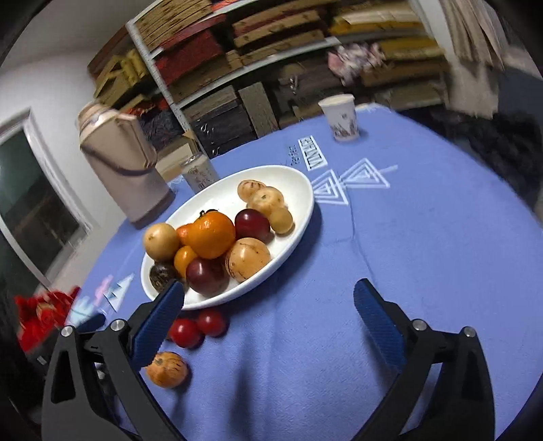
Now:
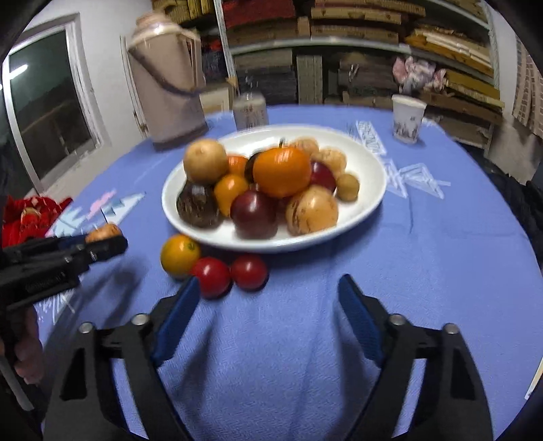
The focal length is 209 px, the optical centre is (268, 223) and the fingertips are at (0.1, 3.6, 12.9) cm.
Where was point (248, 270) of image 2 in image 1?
[208, 322]
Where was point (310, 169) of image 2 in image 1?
[236, 224]
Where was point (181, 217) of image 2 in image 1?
[157, 292]
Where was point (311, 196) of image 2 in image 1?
[237, 249]
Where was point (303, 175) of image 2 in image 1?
[225, 234]
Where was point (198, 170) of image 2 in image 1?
[155, 252]
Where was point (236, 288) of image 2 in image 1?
[207, 337]
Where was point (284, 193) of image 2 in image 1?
[216, 254]
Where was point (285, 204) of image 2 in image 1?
[224, 260]
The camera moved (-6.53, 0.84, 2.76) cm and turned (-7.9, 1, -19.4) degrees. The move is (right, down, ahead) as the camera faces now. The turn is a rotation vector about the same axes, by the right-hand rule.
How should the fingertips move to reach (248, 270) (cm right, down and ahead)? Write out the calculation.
Match in image 1: (208, 322)
Lens distortion: too large to triangulate
Estimated depth ≈ 14.5 cm
Right of the camera = (x - centre x) × depth / focal length = (248 - 268) × 14.5 / 209 = -1.4 cm
Down from the camera = (y - centre y) × depth / focal length = (270 - 223) × 14.5 / 209 = 3.3 cm
Offset = (right, down, depth) - fingertips = (-1.4, 3.3, 14.5) - (0.1, 3.6, 12.9) = (-1.5, -0.3, 1.6) cm
If I closed now, would that point be between the fingertips? no
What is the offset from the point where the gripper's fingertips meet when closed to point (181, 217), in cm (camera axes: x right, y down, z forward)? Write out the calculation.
Match in image 1: (157, 292)
Lens distortion: too large to triangulate
Estimated depth ≈ 18.5 cm
Right of the camera ≈ -8.2 cm
Down from the camera ≈ -0.5 cm
Offset = (right, down, depth) - fingertips = (-8.2, -0.5, 18.5) - (0.1, 3.6, 12.9) = (-8.3, -4.1, 5.6) cm
If I closed now, would that point be between the fingertips? no
